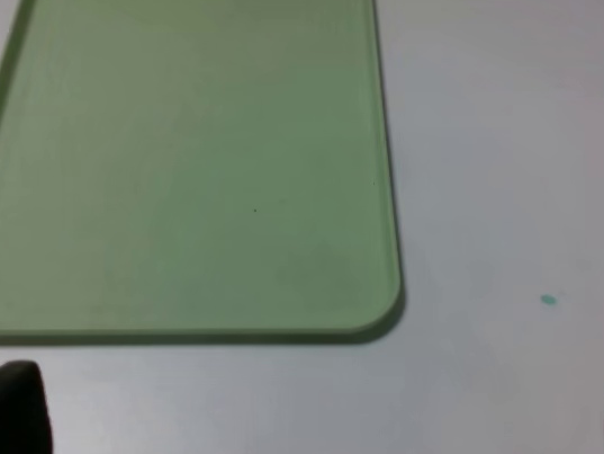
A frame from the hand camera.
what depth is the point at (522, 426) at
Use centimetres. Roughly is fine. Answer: 34 centimetres.
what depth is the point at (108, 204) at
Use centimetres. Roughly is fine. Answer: 41 centimetres.
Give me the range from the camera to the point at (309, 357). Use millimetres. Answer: 360 millimetres.
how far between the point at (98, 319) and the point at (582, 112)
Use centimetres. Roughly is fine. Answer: 33 centimetres.
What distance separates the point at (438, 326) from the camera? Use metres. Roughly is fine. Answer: 0.37 metres.
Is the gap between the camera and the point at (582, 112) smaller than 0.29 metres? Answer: Nope.
